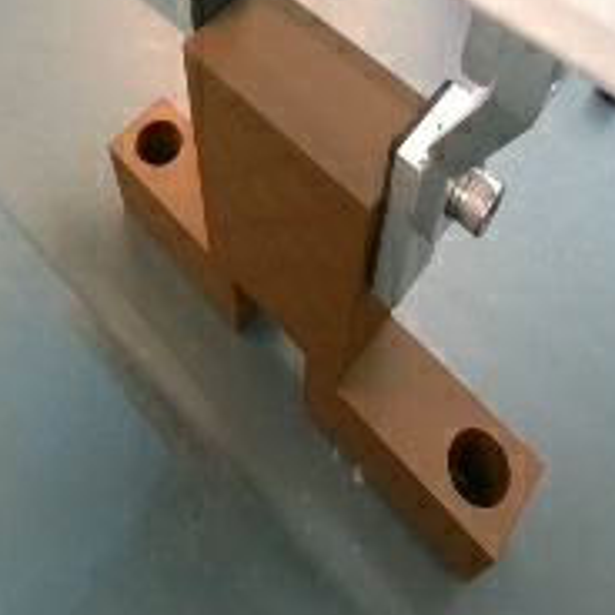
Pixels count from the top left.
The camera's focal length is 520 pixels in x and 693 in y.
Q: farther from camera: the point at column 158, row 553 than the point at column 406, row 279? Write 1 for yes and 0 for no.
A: 1
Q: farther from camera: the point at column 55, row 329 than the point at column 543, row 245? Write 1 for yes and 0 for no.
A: 0
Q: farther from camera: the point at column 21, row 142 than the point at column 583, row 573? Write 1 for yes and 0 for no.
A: 1
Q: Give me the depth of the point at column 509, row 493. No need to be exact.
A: About 16 centimeters from the camera.
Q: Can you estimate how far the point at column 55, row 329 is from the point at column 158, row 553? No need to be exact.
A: Straight line: 8 centimeters.
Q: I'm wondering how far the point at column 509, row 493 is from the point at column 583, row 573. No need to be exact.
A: ~5 centimeters
